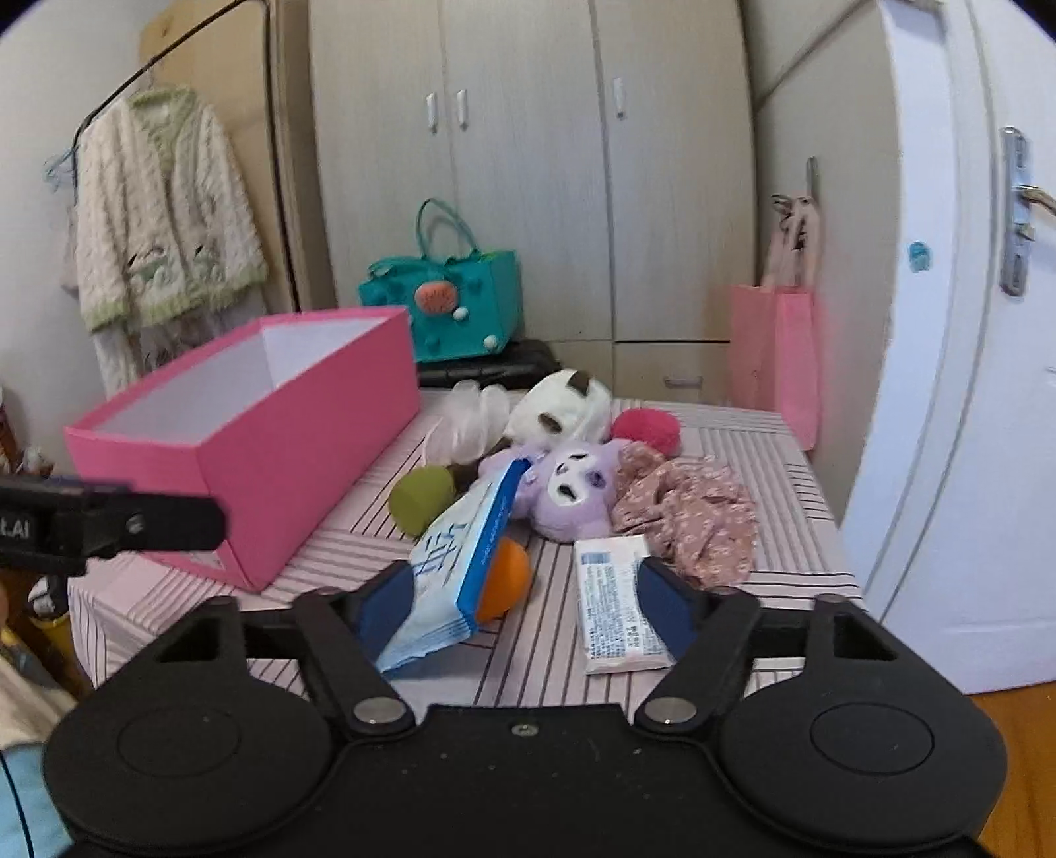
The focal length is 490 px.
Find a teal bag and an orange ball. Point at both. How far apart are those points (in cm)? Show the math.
Teal bag: at (456, 311), depth ≈ 97.0 cm
Orange ball: at (505, 585), depth ≈ 24.6 cm
Gap across the image ≈ 38.9 cm
Depth gap = 97.0 - 24.6 = 72.4 cm
Distance = √(gap across the image² + depth gap²) = √(38.9² + 72.4²) = 82.2 cm
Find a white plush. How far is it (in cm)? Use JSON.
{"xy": [561, 406], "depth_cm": 36.2}
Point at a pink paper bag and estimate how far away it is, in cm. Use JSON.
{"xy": [776, 350], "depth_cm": 68.7}
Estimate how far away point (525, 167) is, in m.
0.983
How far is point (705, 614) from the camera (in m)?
0.093
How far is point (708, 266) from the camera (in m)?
1.046
